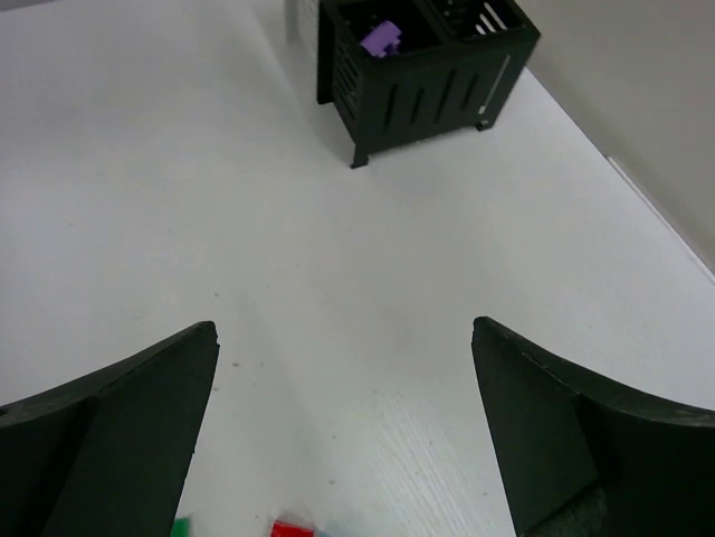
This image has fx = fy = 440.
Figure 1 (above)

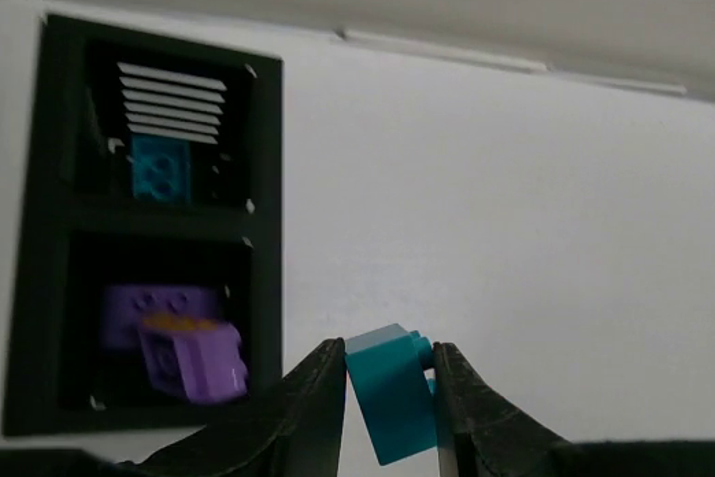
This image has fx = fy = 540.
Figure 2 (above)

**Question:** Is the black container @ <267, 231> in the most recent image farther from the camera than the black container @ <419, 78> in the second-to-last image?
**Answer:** no

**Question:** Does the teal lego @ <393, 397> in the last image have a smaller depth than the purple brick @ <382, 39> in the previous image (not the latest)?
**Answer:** yes

